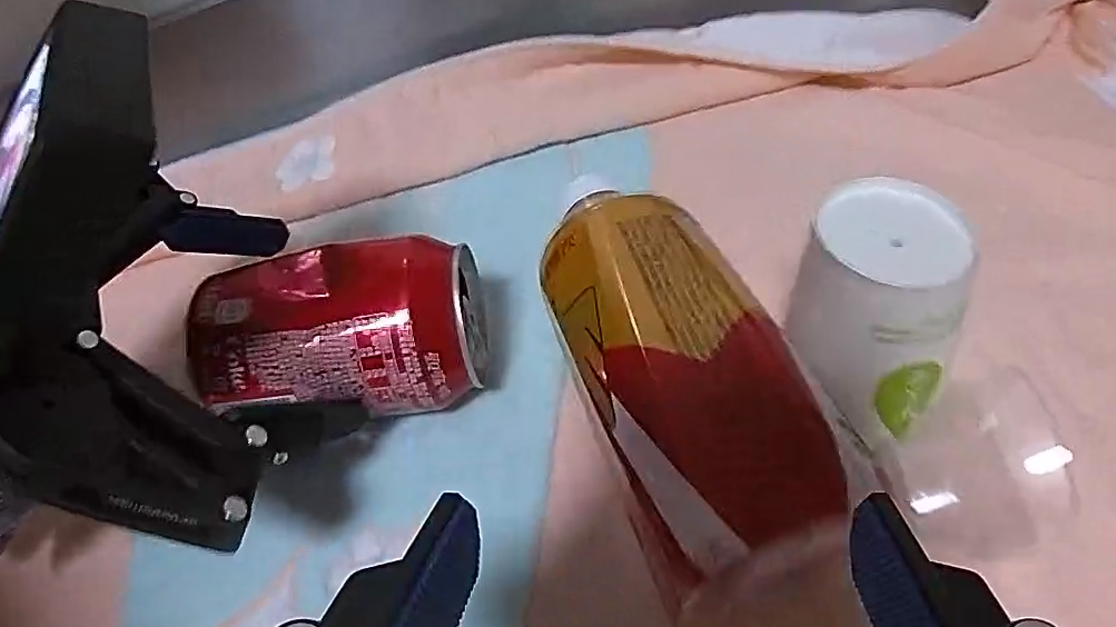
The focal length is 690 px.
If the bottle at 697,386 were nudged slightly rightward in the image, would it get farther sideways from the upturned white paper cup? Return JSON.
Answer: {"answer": "no"}
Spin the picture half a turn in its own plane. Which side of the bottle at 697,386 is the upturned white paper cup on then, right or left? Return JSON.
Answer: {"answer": "left"}
